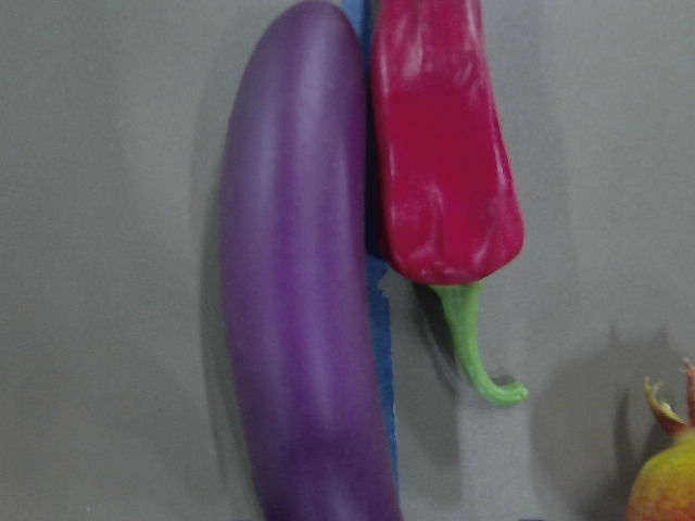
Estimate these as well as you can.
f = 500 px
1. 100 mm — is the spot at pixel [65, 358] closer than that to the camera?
No.
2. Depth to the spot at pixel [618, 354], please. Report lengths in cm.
18.1 cm.
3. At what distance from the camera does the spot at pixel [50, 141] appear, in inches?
6.2 in.
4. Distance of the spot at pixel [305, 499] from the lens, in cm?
13.5 cm.
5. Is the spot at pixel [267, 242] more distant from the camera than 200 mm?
No.
